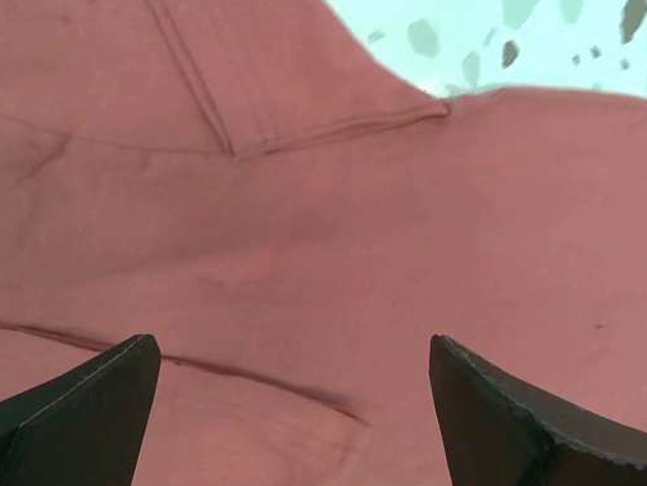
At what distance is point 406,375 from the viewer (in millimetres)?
271

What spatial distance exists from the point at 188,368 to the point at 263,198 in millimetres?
91

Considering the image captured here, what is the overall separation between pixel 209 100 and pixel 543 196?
18.0cm

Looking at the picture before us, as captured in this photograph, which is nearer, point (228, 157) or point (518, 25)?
point (228, 157)

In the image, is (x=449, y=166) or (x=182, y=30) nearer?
(x=182, y=30)

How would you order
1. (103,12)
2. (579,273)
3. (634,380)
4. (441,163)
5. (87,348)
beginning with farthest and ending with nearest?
(634,380) > (579,273) > (441,163) > (87,348) > (103,12)

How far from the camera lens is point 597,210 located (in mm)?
279

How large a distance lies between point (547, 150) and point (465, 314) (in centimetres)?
9.7

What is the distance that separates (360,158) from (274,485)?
0.179 meters

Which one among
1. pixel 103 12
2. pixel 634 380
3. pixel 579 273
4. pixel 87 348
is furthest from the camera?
pixel 634 380

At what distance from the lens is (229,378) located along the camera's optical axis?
247mm

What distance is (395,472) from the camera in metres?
0.281

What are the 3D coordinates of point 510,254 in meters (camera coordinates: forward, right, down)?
(0.272, 0.102, 0.006)

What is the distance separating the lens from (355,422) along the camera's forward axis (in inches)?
10.58

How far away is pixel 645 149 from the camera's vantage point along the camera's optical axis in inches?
10.98

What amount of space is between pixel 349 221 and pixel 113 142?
0.113m

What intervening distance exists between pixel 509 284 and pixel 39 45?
0.824 feet

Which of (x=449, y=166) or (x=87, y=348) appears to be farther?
(x=449, y=166)

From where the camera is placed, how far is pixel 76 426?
95 millimetres

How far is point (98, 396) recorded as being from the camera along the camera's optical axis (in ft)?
0.344

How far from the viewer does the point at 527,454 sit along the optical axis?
0.081 m

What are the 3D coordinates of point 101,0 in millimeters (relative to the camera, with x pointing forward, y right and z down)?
(205, -90, -99)

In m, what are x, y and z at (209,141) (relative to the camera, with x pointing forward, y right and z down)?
(0.225, -0.051, -0.045)
